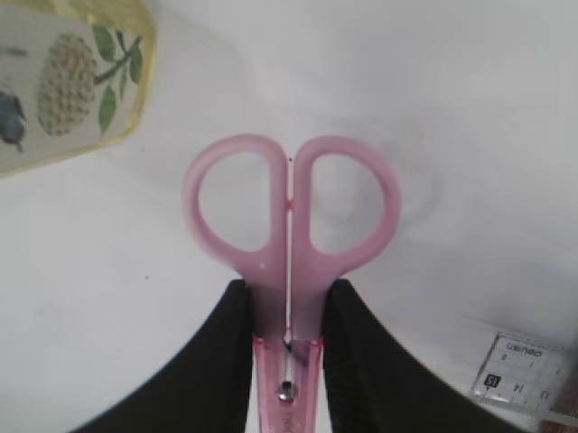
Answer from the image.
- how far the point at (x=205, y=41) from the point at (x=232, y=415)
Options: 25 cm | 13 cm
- 13 cm
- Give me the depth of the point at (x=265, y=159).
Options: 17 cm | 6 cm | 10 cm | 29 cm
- 17 cm
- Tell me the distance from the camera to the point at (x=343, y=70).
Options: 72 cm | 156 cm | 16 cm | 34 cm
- 16 cm
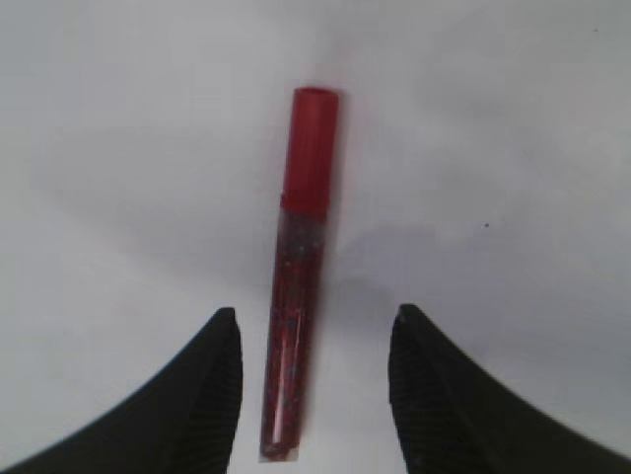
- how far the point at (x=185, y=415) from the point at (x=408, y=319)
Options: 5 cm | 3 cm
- 5 cm
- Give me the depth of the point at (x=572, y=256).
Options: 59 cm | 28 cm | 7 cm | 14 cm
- 14 cm
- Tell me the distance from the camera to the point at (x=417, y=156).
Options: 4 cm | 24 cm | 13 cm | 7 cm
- 13 cm
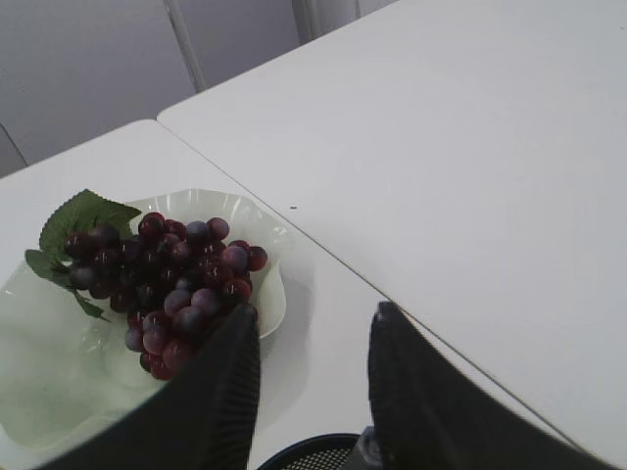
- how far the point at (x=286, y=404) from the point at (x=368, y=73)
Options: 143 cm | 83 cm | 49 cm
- 49 cm
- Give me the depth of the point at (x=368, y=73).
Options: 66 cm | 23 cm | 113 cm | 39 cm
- 66 cm
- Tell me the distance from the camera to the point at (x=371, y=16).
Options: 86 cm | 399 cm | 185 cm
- 86 cm
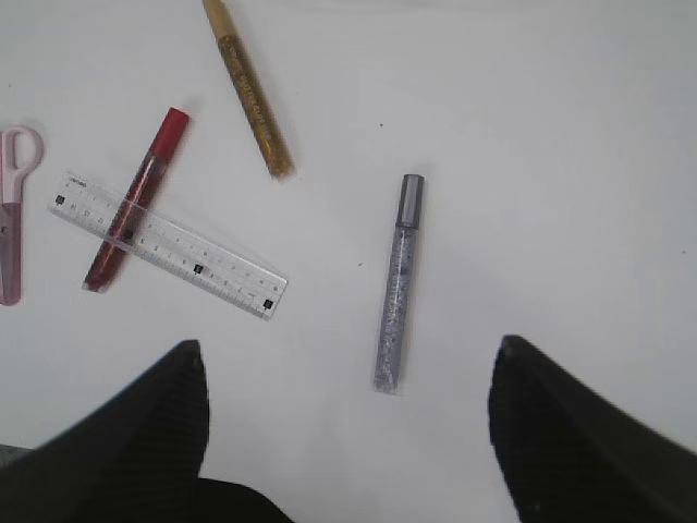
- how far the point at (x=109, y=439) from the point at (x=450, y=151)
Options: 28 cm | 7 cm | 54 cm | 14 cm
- 28 cm
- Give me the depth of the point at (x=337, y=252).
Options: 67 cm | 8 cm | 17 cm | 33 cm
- 33 cm
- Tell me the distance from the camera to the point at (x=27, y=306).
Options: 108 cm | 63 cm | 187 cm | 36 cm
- 36 cm
